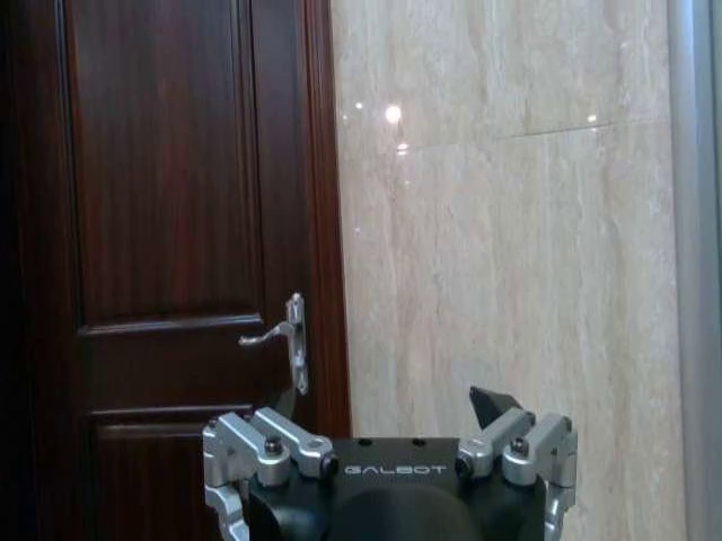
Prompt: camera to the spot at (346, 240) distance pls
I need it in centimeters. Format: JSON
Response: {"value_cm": 63.8}

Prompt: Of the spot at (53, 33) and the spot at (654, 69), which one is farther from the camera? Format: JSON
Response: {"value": "spot at (53, 33)"}

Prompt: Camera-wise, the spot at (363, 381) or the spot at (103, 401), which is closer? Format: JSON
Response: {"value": "spot at (363, 381)"}

